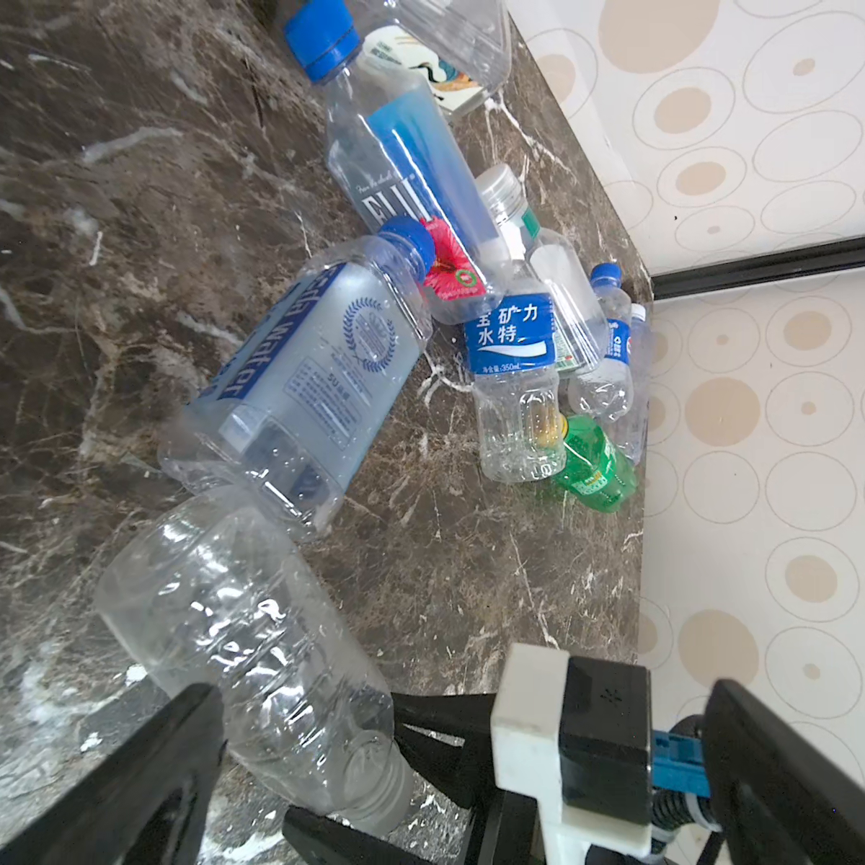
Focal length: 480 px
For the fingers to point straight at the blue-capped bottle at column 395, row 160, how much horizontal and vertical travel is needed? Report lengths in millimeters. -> I'd say 29 mm left and 93 mm up.
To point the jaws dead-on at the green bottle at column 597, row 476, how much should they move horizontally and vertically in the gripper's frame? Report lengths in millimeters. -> Go 124 mm right and 132 mm down.
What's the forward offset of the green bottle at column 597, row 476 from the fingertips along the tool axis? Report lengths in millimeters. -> I'd say 299 mm.
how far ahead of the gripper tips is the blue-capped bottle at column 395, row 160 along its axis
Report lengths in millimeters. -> Close to 212 mm.
